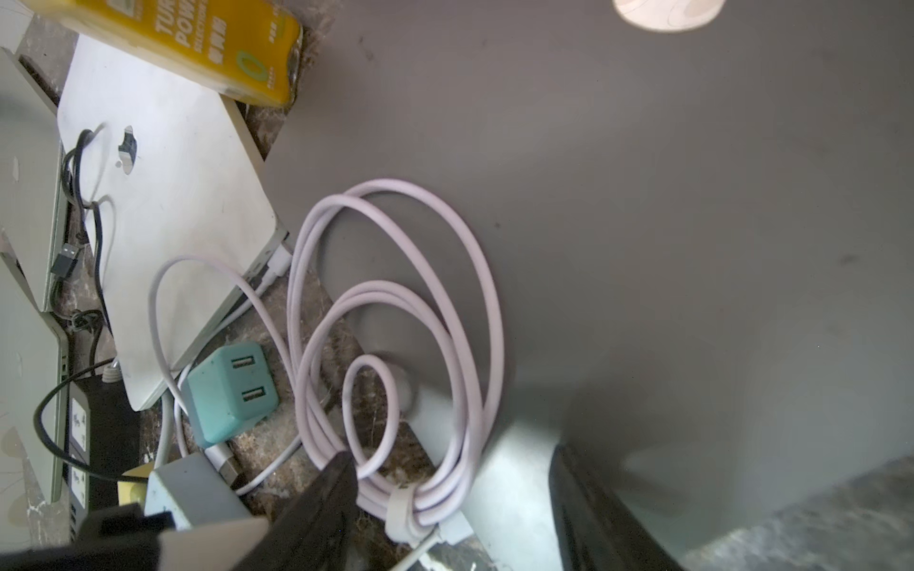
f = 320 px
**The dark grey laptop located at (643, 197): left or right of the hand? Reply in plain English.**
To bring the tool in line with the dark grey laptop located at (643, 197), nudge it right.

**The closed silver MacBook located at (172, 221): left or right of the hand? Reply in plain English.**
To bring the tool in line with the closed silver MacBook located at (172, 221), nudge it left.

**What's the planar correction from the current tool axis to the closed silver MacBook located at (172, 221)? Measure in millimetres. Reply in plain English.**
The sideways and vertical offset from the gripper's axis to the closed silver MacBook located at (172, 221) is 187 millimetres left and 28 millimetres up.

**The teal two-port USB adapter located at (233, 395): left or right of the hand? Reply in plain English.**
To bring the tool in line with the teal two-port USB adapter located at (233, 395), nudge it left.

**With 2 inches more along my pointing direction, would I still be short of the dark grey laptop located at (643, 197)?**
no

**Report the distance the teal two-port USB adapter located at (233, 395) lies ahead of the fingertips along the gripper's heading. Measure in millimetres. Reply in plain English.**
Measured along the approach axis, the fingertips are short of the teal two-port USB adapter located at (233, 395) by 63 millimetres.

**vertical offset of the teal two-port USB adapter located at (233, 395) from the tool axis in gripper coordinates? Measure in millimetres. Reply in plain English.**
The TCP, moving up or down in the gripper's frame to center on the teal two-port USB adapter located at (233, 395), needs to go 37 millimetres down.

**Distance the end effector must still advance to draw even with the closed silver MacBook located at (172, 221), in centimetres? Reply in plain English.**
Counting only the direction the gripper points, the closed silver MacBook located at (172, 221) is ahead of the jaw tips by 14.1 centimetres.

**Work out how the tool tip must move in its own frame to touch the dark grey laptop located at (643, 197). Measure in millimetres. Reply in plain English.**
In the end effector's own frame, reaching the dark grey laptop located at (643, 197) takes a move of 50 millimetres right, 69 millimetres up and 25 millimetres forward.

